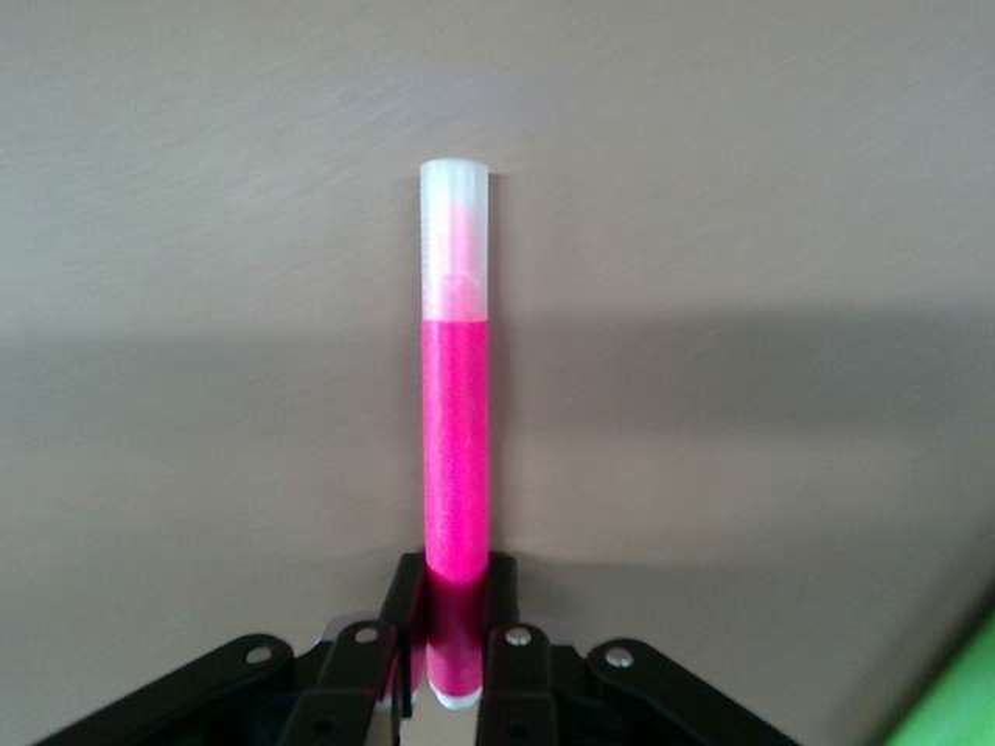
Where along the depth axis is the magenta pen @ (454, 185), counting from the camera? About 13.2 centimetres from the camera.
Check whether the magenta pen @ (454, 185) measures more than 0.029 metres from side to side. Nope
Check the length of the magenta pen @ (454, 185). Probably 13.1 centimetres.
